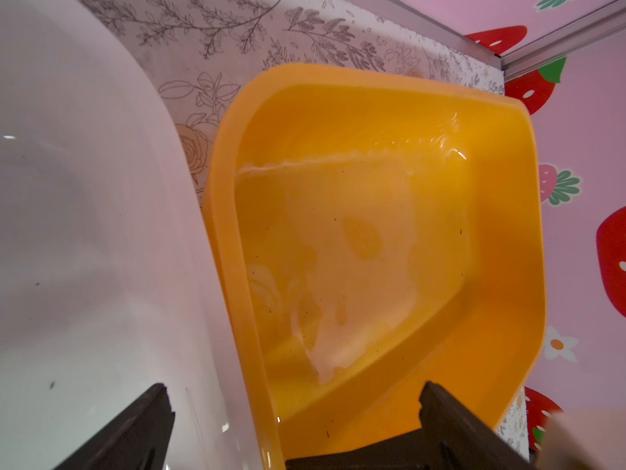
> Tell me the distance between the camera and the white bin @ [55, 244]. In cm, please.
10.5
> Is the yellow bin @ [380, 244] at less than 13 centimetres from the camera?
no
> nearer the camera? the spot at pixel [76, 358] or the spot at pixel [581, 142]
spot at pixel [76, 358]
